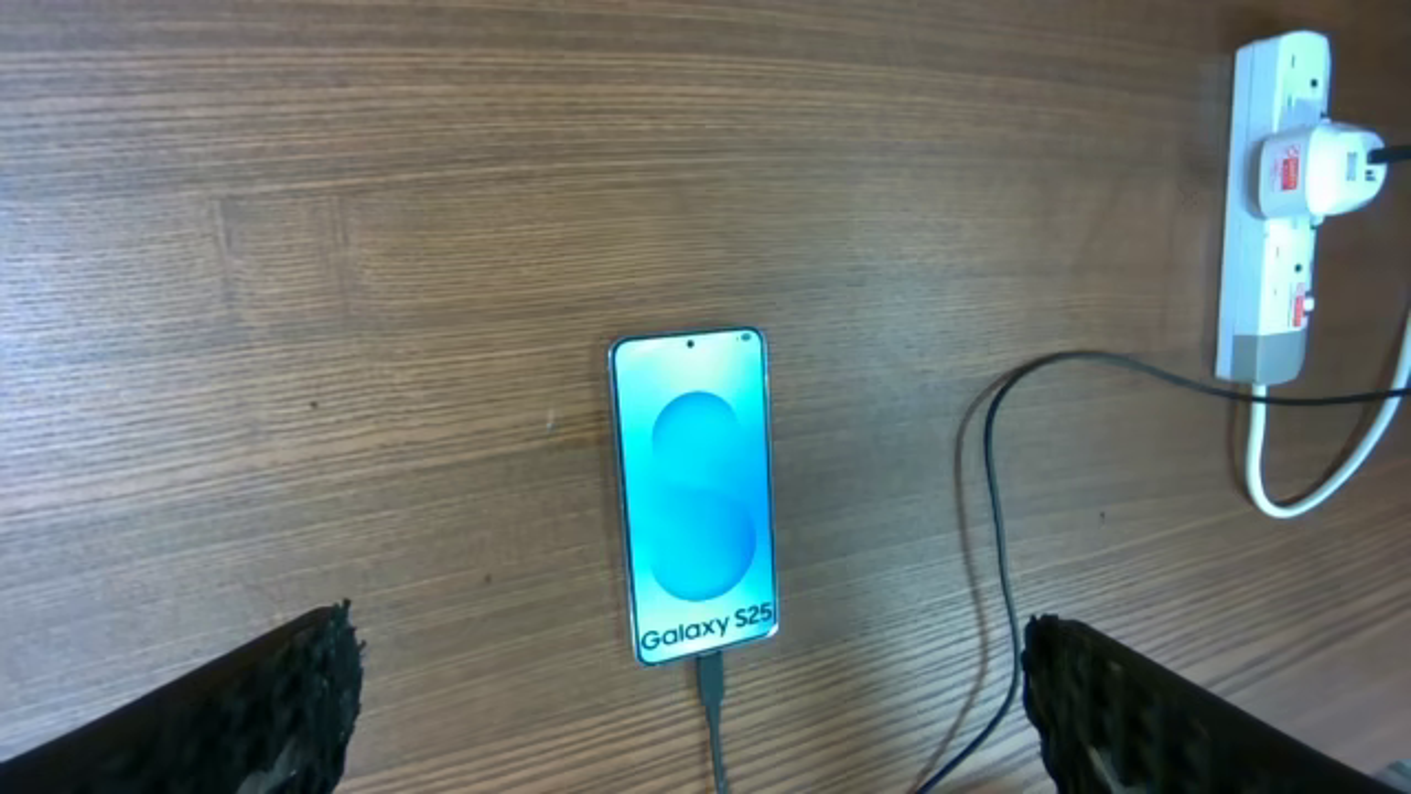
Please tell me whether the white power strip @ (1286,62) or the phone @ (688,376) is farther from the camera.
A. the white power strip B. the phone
A. the white power strip
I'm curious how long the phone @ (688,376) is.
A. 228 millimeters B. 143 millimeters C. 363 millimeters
B. 143 millimeters
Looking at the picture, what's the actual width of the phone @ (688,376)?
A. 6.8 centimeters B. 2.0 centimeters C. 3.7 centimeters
A. 6.8 centimeters
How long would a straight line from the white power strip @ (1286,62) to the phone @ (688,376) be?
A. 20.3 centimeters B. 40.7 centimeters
B. 40.7 centimeters
